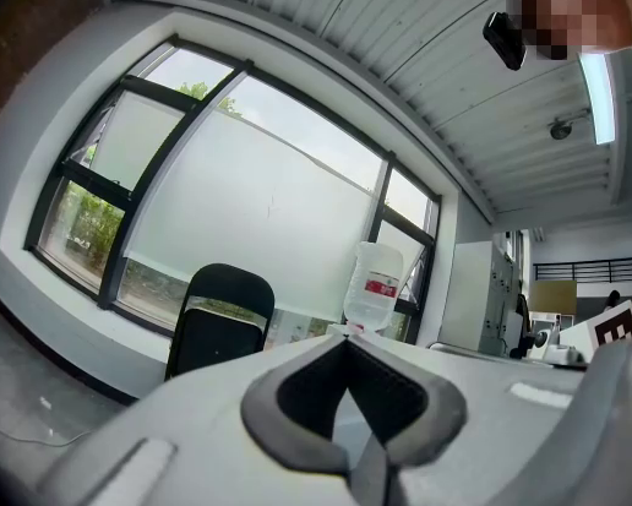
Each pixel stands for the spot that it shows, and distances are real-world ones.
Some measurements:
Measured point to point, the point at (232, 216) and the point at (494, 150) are 2.6 metres apart.
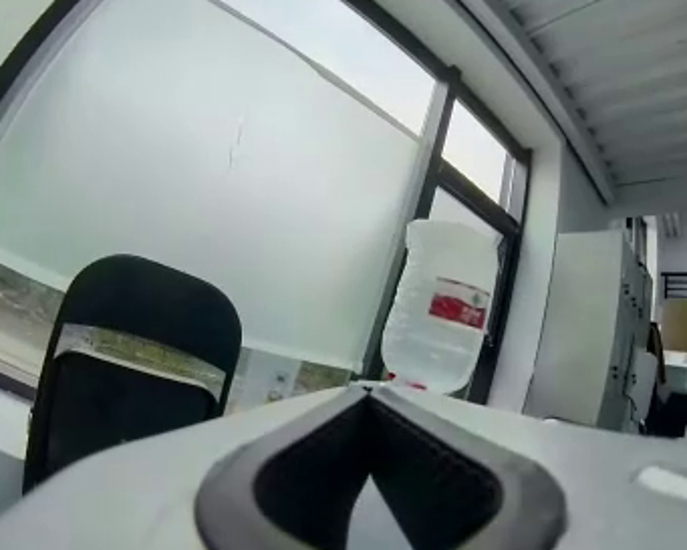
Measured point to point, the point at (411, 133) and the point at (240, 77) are 0.9 metres apart.
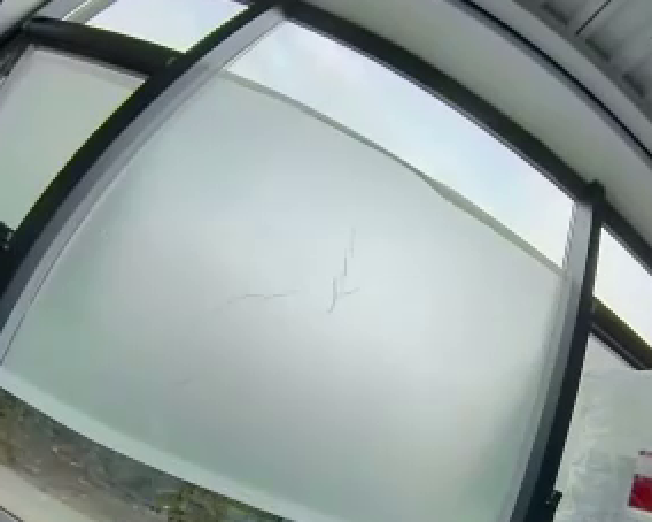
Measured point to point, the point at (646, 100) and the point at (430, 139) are 1.1 metres apart.
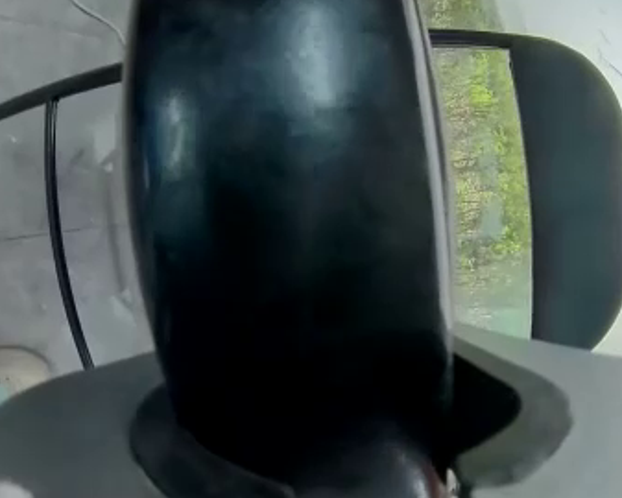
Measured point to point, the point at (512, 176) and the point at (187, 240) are 0.7 metres apart.
